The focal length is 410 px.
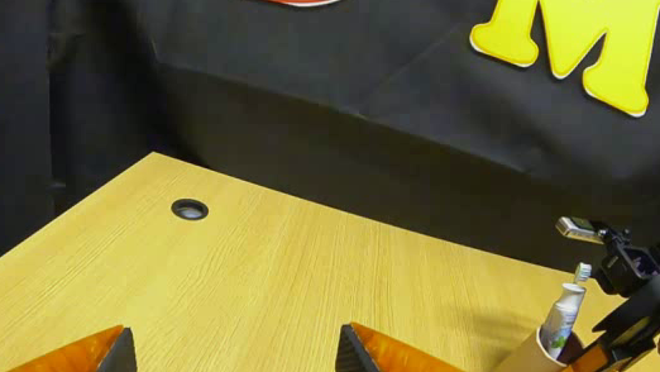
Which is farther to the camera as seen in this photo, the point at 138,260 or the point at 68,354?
the point at 138,260

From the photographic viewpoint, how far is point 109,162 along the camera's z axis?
682 millimetres

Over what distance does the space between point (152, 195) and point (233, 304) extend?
23.8 centimetres

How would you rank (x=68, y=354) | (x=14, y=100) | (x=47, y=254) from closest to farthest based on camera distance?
(x=68, y=354)
(x=47, y=254)
(x=14, y=100)

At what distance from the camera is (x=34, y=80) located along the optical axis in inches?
21.12

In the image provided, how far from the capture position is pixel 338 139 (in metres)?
0.621

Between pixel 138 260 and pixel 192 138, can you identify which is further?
pixel 192 138

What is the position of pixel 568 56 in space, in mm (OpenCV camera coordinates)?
(381, -216, 519)

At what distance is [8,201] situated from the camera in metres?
0.580

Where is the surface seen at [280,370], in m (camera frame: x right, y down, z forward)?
(-0.040, 0.200, 0.349)

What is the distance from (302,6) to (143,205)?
404 millimetres

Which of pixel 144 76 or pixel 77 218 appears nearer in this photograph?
pixel 77 218

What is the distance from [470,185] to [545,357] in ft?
1.149

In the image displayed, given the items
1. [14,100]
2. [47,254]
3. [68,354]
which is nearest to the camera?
[68,354]

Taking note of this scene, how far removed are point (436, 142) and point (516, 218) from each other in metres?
0.218

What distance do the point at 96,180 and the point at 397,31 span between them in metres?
0.627

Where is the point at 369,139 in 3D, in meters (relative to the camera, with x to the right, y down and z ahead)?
(0.062, -0.079, 0.614)

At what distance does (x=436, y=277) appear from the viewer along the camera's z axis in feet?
1.942

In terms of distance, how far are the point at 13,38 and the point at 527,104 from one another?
826mm

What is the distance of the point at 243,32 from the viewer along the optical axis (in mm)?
565

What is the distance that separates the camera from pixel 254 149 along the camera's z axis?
25.60 inches

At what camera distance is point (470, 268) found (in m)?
0.643

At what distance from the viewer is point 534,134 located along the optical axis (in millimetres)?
569
